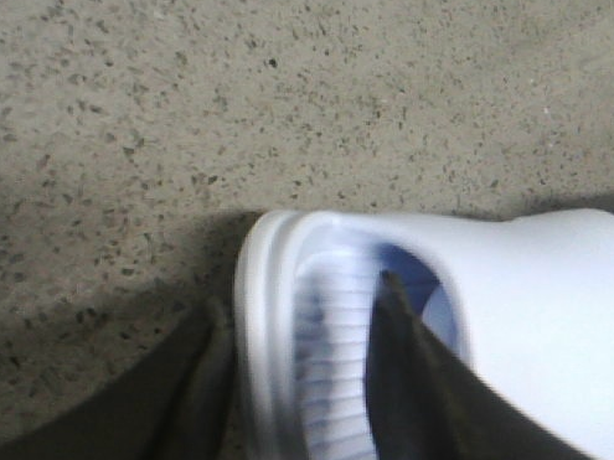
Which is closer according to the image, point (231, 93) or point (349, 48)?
point (231, 93)

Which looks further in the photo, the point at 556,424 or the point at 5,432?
the point at 556,424

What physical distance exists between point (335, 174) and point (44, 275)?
9.3cm

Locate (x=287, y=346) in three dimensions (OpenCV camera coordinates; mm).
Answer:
(-4, 25, 133)

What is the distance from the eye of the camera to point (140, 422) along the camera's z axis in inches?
3.02

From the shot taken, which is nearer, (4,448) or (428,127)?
(4,448)

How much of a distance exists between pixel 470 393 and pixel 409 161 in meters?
0.138

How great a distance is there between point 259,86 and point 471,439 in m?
0.133

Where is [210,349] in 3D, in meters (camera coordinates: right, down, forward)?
(-0.016, 0.020, 0.102)

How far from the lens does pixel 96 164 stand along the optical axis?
14.8 centimetres

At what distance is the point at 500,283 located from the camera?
0.163 m

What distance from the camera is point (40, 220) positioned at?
0.137 metres

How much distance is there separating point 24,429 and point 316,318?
0.228ft

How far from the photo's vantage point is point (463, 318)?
155mm

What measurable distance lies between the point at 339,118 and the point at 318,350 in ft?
0.269

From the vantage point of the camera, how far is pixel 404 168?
8.46 inches

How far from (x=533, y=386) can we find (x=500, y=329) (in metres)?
0.018

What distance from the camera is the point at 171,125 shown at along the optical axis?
6.41 inches

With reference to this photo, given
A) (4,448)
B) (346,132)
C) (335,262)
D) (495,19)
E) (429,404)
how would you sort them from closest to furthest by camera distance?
(4,448) < (429,404) < (335,262) < (346,132) < (495,19)

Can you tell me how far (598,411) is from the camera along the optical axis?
0.174 m

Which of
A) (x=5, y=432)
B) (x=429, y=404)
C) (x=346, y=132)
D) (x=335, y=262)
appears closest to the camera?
(x=429, y=404)

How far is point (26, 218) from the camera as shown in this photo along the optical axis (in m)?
0.136

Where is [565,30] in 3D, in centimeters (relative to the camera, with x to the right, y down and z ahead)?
(13.6, -10.6, 31.9)
